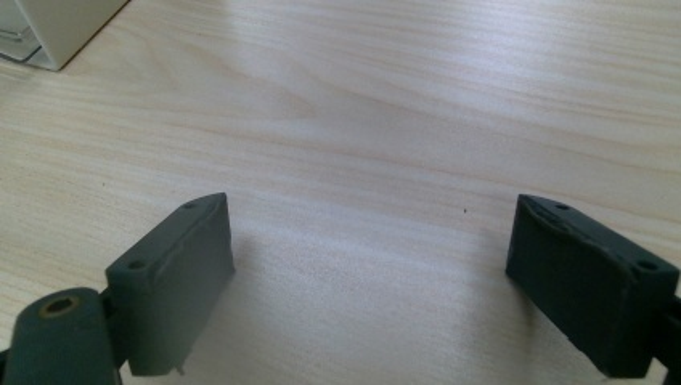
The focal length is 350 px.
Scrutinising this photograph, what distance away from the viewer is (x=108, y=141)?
6.46 inches

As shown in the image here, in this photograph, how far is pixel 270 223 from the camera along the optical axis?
142 mm

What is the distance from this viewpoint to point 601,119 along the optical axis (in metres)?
0.167

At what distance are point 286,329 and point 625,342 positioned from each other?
9.3 centimetres

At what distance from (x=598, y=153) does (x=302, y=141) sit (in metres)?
0.135

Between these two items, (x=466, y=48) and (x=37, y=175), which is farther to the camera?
(x=466, y=48)

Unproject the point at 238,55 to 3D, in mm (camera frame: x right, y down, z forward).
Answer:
(-56, -76, 193)

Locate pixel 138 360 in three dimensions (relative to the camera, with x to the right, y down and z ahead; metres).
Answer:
(-0.040, 0.033, 0.068)

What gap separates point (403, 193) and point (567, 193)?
6.9 cm

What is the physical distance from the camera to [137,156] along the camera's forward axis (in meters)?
0.160

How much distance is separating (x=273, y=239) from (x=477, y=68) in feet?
0.456

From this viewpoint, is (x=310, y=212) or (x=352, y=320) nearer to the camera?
(x=352, y=320)

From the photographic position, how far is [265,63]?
18.9 cm

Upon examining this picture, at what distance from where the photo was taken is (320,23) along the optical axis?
206 millimetres

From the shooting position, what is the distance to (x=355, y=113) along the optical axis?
170mm

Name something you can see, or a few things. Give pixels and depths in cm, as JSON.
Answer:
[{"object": "cabinet", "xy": [57, 28], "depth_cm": 18.2}]

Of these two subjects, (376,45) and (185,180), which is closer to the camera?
(185,180)

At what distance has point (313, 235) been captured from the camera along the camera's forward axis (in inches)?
5.47
